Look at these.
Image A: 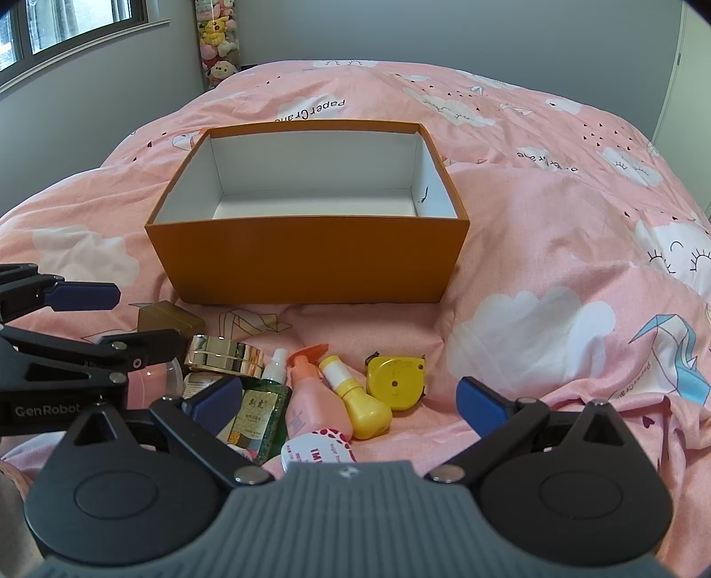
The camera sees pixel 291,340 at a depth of thirty-three centimetres.
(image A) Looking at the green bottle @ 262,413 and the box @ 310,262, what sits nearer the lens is the green bottle.
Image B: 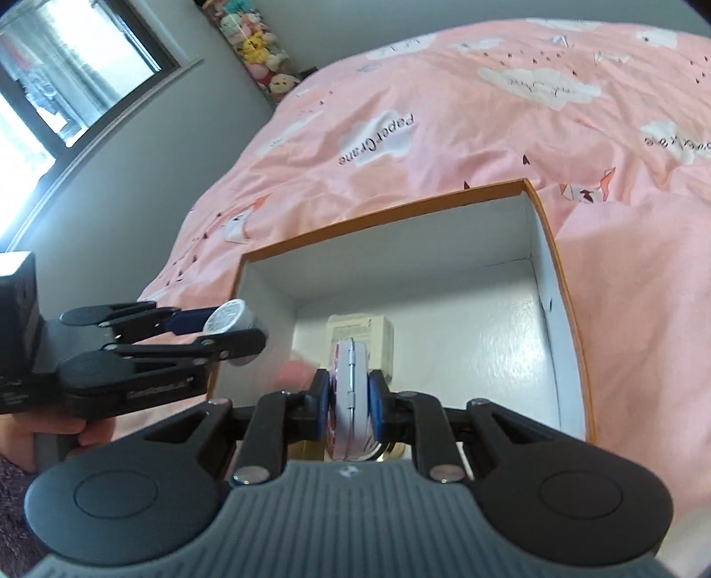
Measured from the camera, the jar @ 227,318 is twenty-two centimetres away.
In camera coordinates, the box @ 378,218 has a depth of twenty-eight centimetres.
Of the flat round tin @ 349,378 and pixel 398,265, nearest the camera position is the flat round tin @ 349,378.
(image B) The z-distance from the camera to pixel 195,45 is one hundred thirty-two centimetres.
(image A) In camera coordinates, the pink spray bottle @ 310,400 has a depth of twenty-six centimetres.
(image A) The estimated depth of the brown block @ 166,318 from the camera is twenty-eight centimetres.
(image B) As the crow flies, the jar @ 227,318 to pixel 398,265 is nineteen centimetres.
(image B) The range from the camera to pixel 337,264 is thirty-four centimetres.
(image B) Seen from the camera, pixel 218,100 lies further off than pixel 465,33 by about eighty centimetres.
